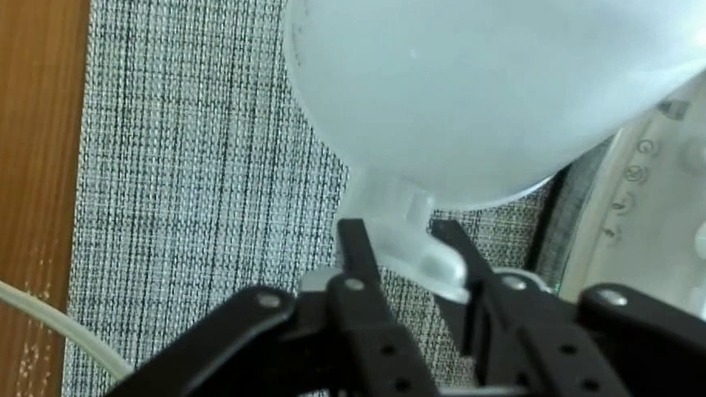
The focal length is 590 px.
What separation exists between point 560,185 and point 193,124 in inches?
6.87

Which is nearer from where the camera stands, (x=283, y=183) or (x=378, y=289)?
(x=378, y=289)

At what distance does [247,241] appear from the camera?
0.28 metres

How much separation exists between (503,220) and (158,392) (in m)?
0.23

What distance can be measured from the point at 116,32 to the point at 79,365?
0.16 meters

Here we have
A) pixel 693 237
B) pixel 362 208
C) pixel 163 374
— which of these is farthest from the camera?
pixel 693 237

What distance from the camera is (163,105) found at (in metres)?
0.26

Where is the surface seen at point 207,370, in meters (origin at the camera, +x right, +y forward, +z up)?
(-0.024, 0.098, -0.029)

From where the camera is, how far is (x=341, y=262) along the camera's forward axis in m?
0.15

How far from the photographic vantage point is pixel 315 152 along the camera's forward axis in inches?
10.78

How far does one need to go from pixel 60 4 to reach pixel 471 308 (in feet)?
0.72

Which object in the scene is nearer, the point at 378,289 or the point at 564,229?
the point at 378,289

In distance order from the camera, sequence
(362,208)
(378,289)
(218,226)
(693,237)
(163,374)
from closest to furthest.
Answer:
(163,374)
(378,289)
(362,208)
(693,237)
(218,226)

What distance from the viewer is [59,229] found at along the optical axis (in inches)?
10.39

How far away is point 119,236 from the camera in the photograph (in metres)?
0.27

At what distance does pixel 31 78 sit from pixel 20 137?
0.03 metres

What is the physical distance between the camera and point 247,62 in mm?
263

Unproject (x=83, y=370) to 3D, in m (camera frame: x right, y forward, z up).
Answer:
(-0.130, 0.277, -0.084)

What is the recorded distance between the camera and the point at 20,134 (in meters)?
0.25

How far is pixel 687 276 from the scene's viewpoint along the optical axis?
0.25m

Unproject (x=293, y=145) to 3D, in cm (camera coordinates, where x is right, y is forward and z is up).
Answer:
(-2.8, 27.2, 2.5)
